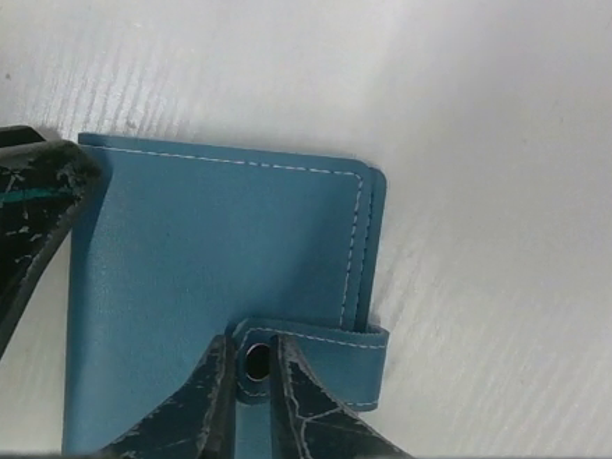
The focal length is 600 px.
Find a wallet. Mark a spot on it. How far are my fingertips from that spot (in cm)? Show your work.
Where the fingertips would meet: pixel (252, 346), depth ≈ 15.0 cm
Wallet: pixel (226, 235), depth ≈ 15.7 cm
Ahead = object depth - fingertip depth = 15.7 - 15.0 = 0.7 cm
Right of the fingertips ≈ -0.7 cm
Down from the fingertips ≈ -2.8 cm
Total distance = √(ahead² + right² + down²) = √(0.7² + (-0.7)² + (-2.8)²) = 3.0 cm
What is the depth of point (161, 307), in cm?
16.1
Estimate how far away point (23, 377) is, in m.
0.17
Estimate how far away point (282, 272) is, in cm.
16.0
